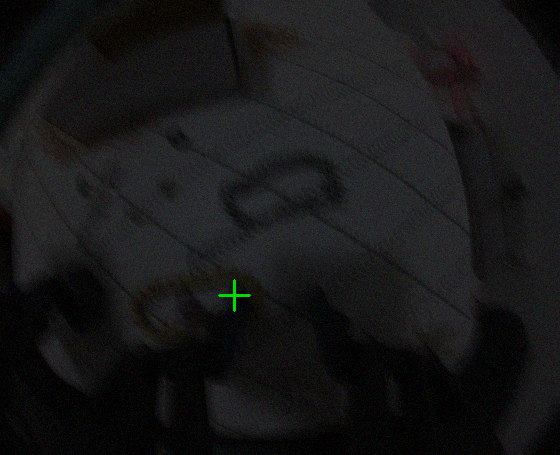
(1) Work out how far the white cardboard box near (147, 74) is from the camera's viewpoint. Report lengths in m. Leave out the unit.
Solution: 0.095
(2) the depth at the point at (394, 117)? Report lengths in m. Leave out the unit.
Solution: 0.137
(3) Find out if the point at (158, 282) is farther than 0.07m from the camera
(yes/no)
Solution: yes
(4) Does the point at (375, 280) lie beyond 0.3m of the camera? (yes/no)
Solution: no
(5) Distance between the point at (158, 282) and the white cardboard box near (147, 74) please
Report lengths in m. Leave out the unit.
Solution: 0.146
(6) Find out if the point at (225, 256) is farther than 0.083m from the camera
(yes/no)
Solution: yes
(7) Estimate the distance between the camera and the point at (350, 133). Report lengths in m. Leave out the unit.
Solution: 0.136
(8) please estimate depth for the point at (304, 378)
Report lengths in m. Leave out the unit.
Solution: 0.125
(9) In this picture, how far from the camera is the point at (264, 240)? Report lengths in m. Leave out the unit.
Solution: 0.131
